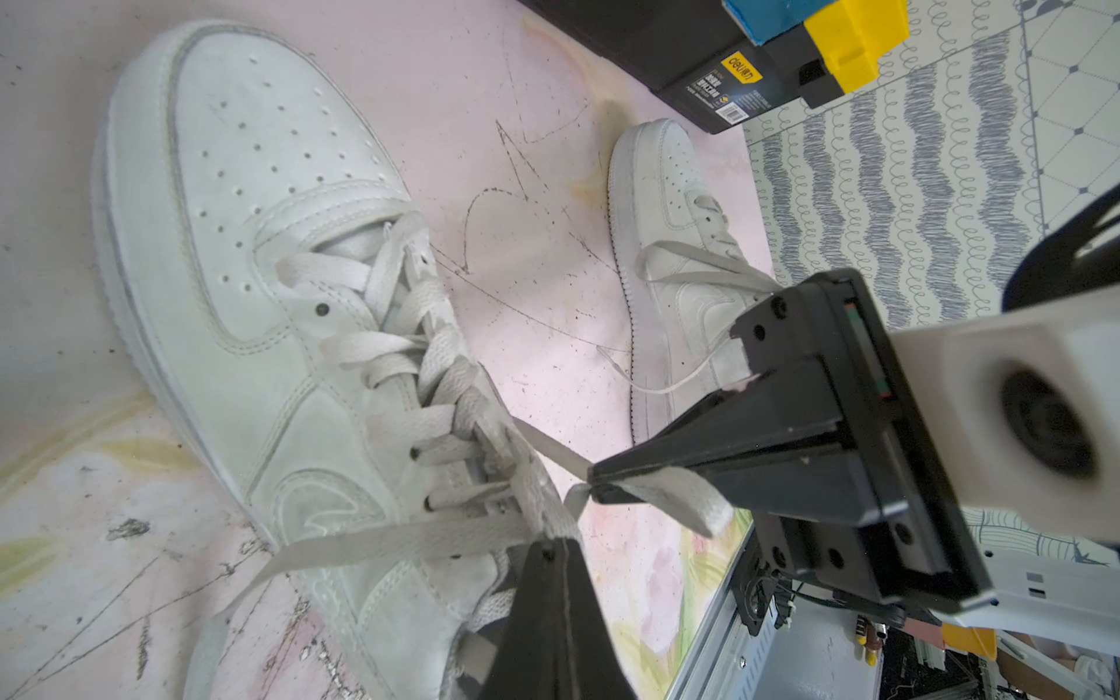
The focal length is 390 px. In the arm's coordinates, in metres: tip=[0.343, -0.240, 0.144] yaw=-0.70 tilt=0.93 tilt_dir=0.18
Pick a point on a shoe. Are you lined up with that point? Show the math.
Shoe: at (690, 280)
Where the gripper would land if lowered straight down: (514, 547)
Offset right in the picture ≈ 0.185 m
Offset up in the picture ≈ 0.127 m
Picture right, in the arm's axes = (cos(yaw), sin(yaw)) = (cos(-0.70), sin(-0.70)) = (0.765, -0.644)
Picture up, in the arm's axes = (-sin(yaw), cos(yaw)) = (0.644, 0.765)
Move = offset right * picture right + offset up * picture up = 0.185 * (0.765, -0.644) + 0.127 * (0.644, 0.765) = (0.223, -0.022) m
New position = tip + move = (0.343, -0.240) + (0.223, -0.022) = (0.566, -0.262) m
Distance to move = sqrt(0.223^2 + (-0.022)^2) = 0.224 m
Lined up (within 0.02 m)? 0.224 >= 0.02, so no
